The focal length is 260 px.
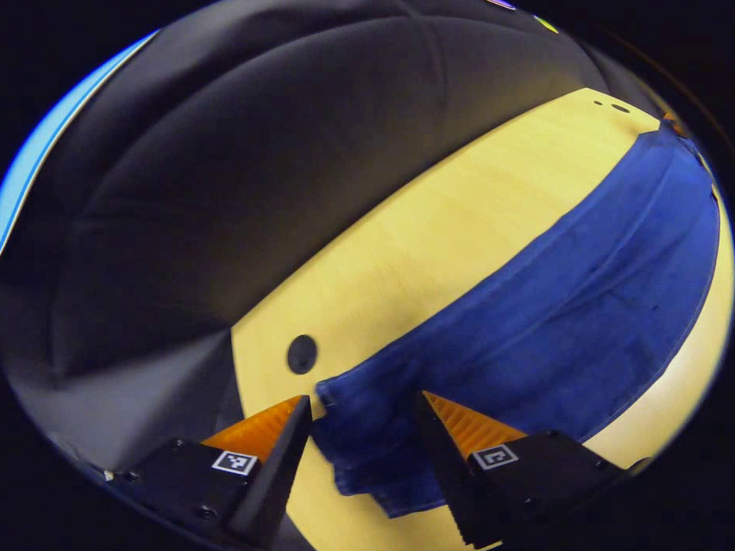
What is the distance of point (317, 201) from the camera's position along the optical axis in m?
0.280

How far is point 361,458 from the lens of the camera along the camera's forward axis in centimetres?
19.9

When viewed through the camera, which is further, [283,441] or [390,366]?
[390,366]

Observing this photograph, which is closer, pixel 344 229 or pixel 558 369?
pixel 558 369

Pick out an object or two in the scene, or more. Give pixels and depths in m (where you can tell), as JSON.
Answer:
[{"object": "wooden table", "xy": [423, 231]}, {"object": "jeans", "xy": [550, 310], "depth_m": 0.187}]

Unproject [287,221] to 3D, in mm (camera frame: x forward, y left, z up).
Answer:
(282, 94, 73)

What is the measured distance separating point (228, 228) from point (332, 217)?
0.136 metres

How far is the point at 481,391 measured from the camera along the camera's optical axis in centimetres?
18.9

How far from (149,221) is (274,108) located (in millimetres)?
161

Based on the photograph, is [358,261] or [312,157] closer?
[312,157]

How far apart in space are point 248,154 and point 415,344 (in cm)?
25.9

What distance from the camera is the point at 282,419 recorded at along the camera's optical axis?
0.111 m

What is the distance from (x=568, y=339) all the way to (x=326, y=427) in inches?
10.92

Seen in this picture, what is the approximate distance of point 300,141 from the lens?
0.642ft

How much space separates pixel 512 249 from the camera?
0.246m

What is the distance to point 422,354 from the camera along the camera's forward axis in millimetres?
234

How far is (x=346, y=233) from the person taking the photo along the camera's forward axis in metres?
0.370

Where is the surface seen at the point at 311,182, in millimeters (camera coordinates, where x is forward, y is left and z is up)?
(250, 60, 115)
